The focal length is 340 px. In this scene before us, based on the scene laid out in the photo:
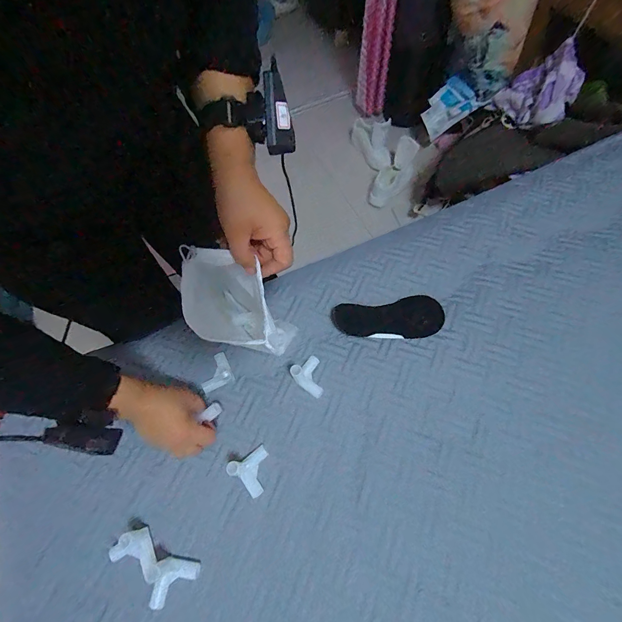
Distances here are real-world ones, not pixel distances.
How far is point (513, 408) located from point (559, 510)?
0.142 m

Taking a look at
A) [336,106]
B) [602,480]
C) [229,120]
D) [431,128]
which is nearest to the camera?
[229,120]

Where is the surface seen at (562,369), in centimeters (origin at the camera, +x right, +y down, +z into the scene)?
(41.2, 9.6, 54.8)

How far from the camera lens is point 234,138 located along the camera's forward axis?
0.337 metres

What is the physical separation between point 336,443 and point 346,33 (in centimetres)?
169.2

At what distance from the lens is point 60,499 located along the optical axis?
20.00 inches

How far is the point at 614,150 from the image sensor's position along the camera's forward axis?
722mm

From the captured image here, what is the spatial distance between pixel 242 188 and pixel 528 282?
0.554 meters

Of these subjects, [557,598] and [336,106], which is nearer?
[557,598]

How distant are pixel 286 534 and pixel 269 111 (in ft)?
1.757

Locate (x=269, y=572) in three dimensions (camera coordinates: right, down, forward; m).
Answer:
(-0.056, 0.357, 0.457)

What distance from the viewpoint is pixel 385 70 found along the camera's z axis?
1487 millimetres

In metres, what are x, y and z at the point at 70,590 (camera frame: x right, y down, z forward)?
(-0.330, 0.383, 0.460)

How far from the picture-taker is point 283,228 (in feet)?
1.203

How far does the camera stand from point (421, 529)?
46.8cm

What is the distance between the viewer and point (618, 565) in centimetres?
43.9

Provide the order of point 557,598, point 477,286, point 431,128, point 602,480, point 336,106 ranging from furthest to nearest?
point 336,106, point 431,128, point 477,286, point 602,480, point 557,598

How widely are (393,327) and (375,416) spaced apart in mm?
162

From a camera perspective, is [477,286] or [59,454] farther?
[477,286]

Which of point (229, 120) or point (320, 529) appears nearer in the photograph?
point (229, 120)

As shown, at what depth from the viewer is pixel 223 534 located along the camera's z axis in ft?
1.577

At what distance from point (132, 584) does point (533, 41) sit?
1.735 meters

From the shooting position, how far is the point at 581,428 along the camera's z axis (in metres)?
0.509
